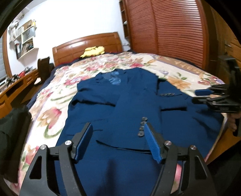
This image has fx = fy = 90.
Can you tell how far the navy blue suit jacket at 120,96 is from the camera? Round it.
Around 34 centimetres.
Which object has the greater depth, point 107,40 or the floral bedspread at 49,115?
Point 107,40.
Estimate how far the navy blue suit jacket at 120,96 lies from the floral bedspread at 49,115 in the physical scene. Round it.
Around 32 centimetres.
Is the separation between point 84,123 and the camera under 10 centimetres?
No.
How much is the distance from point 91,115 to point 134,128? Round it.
Around 15 centimetres.
